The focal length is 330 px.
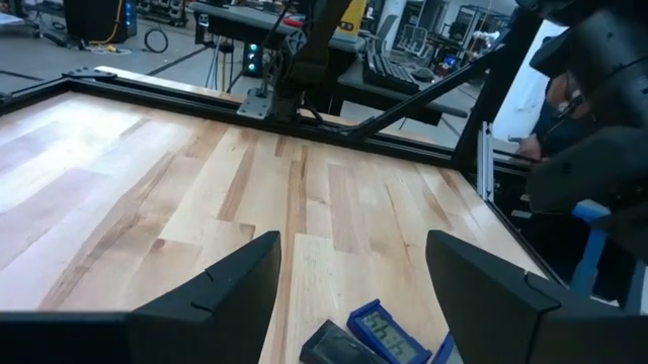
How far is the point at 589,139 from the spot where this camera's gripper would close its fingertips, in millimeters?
136

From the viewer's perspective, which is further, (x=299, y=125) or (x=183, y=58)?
(x=183, y=58)

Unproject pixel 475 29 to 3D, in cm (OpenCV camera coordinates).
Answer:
(162.3, -170.1, 355.5)

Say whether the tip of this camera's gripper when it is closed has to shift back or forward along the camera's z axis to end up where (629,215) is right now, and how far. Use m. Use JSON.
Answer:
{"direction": "forward", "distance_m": 0.064}

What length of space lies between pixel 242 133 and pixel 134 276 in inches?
13.42

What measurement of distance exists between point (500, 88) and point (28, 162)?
0.69 metres

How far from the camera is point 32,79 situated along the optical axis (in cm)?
256.8

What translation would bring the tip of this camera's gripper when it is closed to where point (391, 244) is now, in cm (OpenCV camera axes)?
(6.6, 5.1, 28.0)

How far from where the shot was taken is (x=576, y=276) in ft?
3.15

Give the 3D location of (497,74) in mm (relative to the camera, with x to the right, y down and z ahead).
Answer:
(297, -193, 565)

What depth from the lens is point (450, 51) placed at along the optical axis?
3680mm

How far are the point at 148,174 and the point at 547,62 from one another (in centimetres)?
42.4

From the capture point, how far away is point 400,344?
0.26 metres

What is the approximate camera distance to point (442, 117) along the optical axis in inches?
34.40

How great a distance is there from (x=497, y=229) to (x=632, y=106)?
0.32 metres

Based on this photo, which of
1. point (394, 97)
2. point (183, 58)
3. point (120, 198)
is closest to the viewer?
point (120, 198)

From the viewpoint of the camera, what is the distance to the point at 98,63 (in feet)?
10.40

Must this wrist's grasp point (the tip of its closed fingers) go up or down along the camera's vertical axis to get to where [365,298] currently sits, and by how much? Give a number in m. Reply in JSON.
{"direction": "down", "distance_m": 0.088}

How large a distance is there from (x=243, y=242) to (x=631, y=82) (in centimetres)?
32.5

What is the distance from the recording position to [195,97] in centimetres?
62.9

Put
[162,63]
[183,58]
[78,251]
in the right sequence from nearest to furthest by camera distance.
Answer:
[78,251]
[162,63]
[183,58]

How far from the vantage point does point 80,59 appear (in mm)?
3215

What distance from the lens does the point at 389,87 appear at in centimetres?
86.1

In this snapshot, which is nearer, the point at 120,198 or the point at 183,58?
the point at 120,198

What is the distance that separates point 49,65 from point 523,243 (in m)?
3.86

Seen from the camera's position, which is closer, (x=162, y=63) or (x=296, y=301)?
(x=296, y=301)

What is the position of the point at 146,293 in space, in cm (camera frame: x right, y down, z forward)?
(-14.3, 8.6, 25.7)
